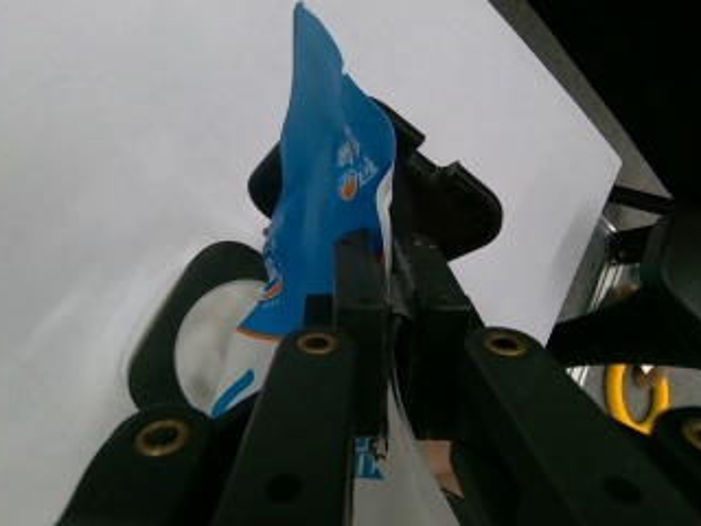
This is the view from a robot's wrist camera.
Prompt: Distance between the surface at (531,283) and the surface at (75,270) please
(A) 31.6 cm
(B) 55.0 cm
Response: (A)

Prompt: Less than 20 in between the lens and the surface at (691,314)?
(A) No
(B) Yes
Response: (B)

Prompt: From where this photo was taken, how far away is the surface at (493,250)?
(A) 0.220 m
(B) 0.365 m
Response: (B)

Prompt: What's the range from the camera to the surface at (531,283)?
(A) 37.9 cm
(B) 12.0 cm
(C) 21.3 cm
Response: (A)

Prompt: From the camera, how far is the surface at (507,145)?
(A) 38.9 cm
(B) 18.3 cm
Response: (A)

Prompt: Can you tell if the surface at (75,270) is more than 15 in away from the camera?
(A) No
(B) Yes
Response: (A)

